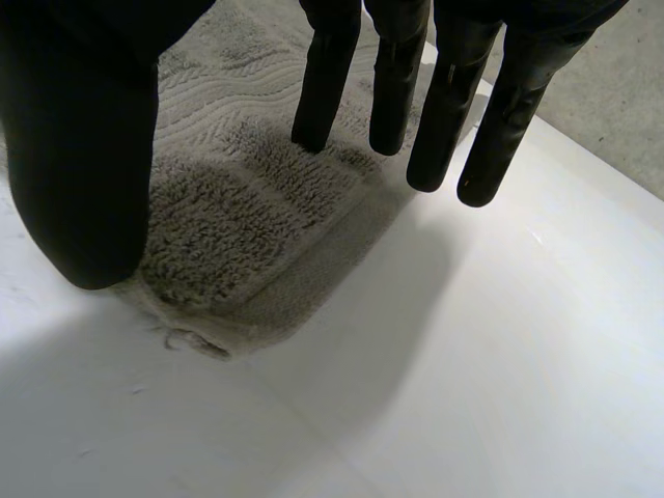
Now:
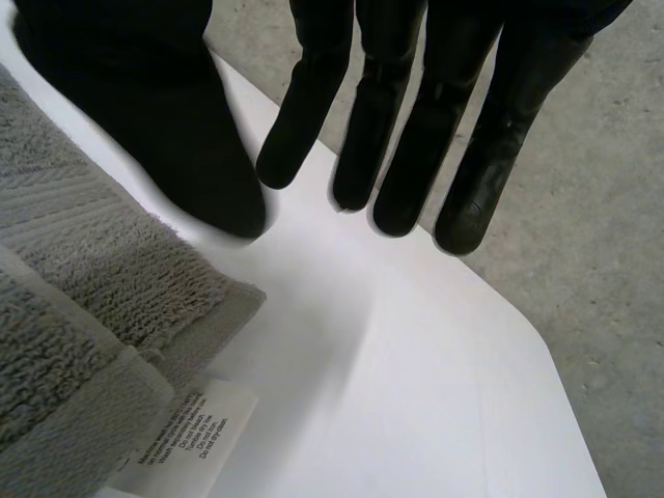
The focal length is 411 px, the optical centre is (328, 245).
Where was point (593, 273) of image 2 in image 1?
out of view
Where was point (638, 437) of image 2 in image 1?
out of view
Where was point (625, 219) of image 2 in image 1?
out of view
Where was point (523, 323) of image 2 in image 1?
out of view
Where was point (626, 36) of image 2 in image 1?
out of view
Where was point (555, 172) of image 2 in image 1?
out of view
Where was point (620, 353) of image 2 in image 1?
out of view
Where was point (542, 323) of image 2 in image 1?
out of view
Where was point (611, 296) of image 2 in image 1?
out of view
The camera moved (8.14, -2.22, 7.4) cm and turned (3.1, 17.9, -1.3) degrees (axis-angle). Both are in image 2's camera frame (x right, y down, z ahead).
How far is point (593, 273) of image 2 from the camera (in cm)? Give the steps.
Match in image 1: out of view, so can't triangulate
Estimated depth ≈ 47.6 cm
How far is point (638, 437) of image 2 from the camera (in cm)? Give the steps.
Match in image 1: out of view, so can't triangulate
Estimated depth ≈ 52.6 cm
